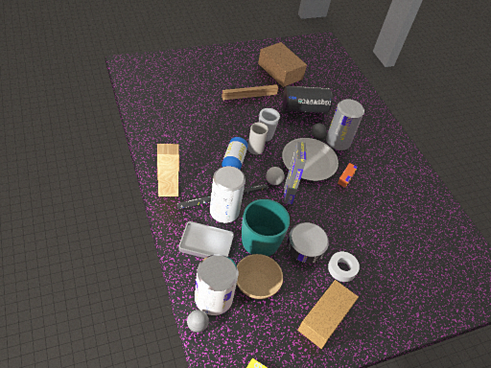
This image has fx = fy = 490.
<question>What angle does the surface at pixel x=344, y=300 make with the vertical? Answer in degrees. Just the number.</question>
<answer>90</answer>
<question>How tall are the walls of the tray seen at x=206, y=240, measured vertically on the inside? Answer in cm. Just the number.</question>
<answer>1</answer>
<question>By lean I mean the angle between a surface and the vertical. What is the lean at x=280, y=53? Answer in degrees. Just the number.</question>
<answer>90</answer>
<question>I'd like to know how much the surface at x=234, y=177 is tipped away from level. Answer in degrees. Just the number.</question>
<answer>0</answer>
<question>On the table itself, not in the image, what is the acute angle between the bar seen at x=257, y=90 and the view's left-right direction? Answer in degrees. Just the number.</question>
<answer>16</answer>
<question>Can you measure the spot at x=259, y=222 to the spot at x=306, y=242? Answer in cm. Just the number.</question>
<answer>11</answer>
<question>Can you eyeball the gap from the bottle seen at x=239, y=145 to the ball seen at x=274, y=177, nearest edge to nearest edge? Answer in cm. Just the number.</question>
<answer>6</answer>
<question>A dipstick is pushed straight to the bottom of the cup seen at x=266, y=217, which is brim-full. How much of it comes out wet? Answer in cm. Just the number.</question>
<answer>8</answer>
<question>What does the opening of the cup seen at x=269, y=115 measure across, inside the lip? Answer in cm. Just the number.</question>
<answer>4</answer>
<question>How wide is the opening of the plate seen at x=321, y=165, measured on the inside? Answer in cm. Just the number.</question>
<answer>13</answer>
